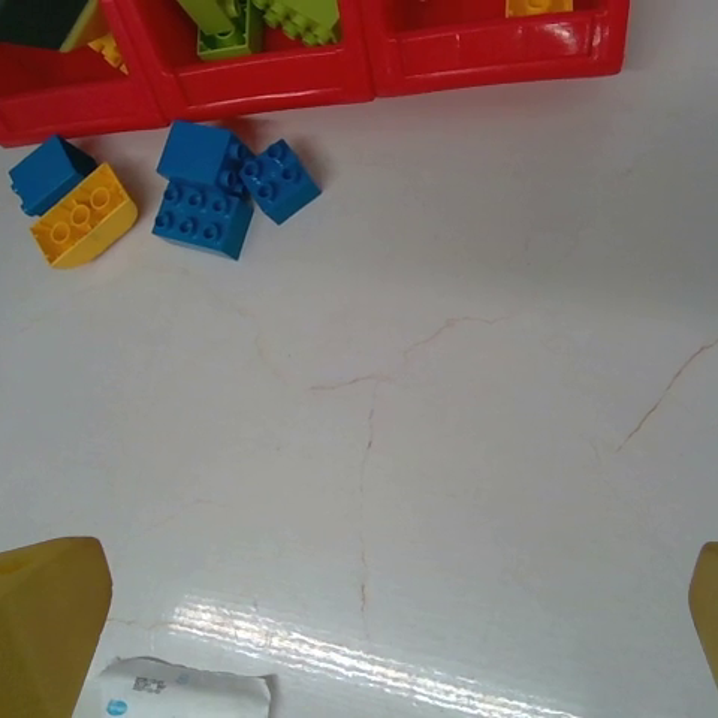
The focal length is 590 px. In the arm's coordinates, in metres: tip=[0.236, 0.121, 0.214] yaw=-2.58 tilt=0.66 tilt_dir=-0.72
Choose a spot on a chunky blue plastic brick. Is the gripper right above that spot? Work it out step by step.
Chunky blue plastic brick: pixel (57, 165)
Spot straight below the gripper: (487, 491)
Offset right in the image ≈ -0.242 m
Offset up in the image ≈ 0.183 m
Image right, in the arm's axes = (cos(yaw), sin(yaw)) = (cos(-2.58), sin(-2.58)) = (-0.846, -0.533)
Image up, in the arm's axes = (-sin(yaw), cos(yaw)) = (0.533, -0.846)
Move = offset right × image right + offset up × image up = -0.242 × (-0.846, -0.533) + 0.183 × (0.533, -0.846) = (0.302, -0.026) m
Target = tip + move = (0.236, 0.121) + (0.302, -0.026) = (0.538, 0.095) m
Length of the move = √(0.302² + (-0.026)²) = 0.303 m
Lined up (within 0.02 m)? 0.303 ≥ 0.02, so no
